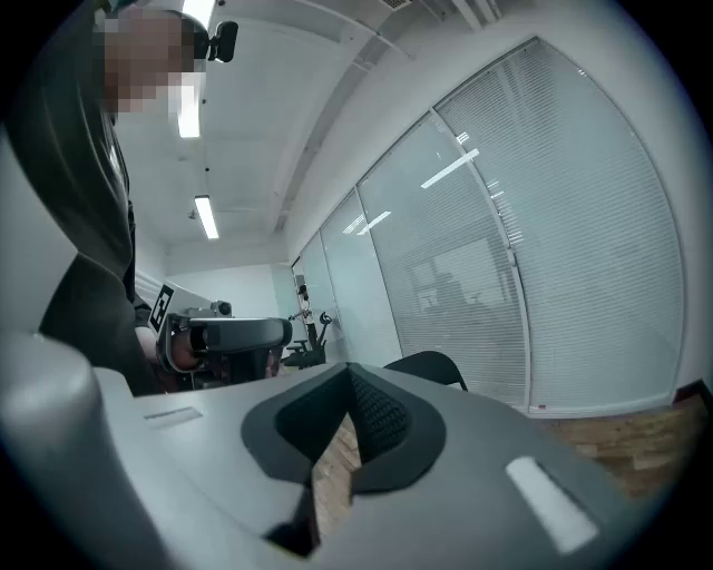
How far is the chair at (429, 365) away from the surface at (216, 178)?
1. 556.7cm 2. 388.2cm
2. 388.2cm
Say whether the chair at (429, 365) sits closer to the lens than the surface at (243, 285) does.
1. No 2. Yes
2. Yes
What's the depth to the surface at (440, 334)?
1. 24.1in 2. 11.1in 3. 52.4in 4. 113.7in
3. 52.4in
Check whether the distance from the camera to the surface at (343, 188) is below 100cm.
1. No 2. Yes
1. No
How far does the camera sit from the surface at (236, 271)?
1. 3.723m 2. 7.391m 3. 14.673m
1. 3.723m
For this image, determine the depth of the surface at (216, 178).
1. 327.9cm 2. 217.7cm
2. 217.7cm
